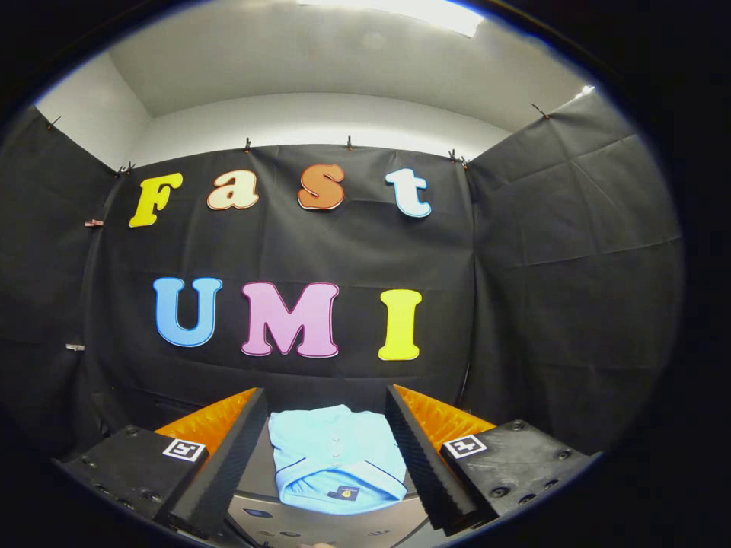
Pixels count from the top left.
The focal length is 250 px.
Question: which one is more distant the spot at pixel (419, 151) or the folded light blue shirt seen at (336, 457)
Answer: the spot at pixel (419, 151)

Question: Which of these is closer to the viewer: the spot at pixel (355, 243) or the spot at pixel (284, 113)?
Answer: the spot at pixel (355, 243)

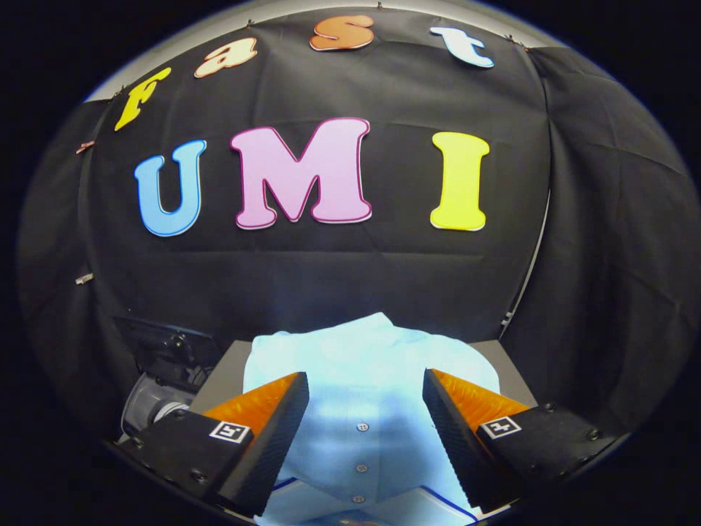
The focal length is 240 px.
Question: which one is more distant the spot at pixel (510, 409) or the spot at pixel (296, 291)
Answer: the spot at pixel (296, 291)

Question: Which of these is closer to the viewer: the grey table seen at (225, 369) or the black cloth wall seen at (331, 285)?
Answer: the grey table

